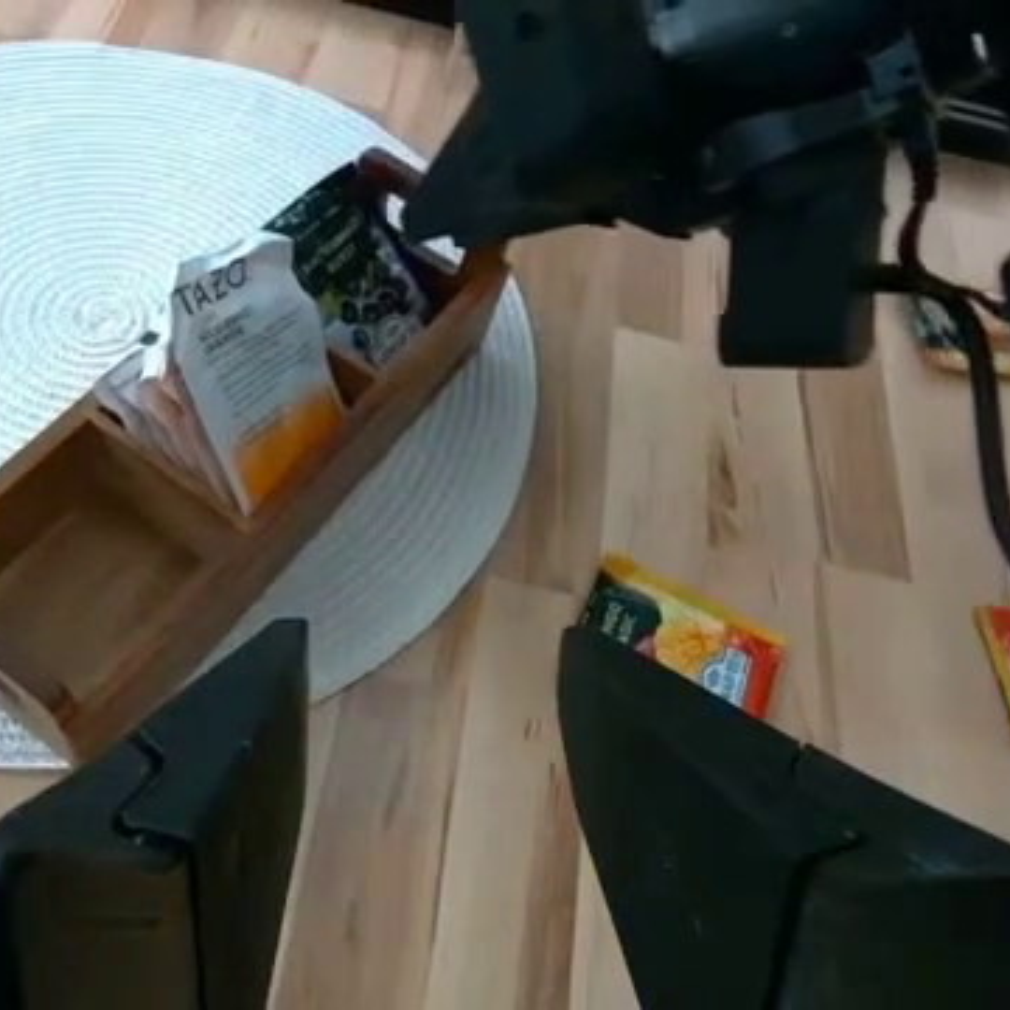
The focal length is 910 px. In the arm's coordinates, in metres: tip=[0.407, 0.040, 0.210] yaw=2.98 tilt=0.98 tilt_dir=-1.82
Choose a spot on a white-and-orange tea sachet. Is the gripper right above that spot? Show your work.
White-and-orange tea sachet: pixel (256, 332)
Going straight down, the gripper lands at: (321, 966)
Gap right in the image: about -0.033 m
Gap up in the image: about 0.173 m
Image right, in the arm's axes = (cos(yaw), sin(yaw)) = (cos(2.98), sin(2.98)) = (-0.987, 0.161)
Image up, in the arm's axes = (-sin(yaw), cos(yaw)) = (-0.161, -0.987)
Move = gap right * image right + gap up * image up = -0.033 * (-0.987, 0.161) + 0.173 * (-0.161, -0.987) = (0.005, -0.176) m
Target = tip + move = (0.407, 0.040) + (0.005, -0.176) = (0.412, -0.136) m
Distance to move = sqrt(0.005^2 + (-0.176)^2) = 0.176 m
Lined up (within 0.02 m)? 0.176 >= 0.02, so no
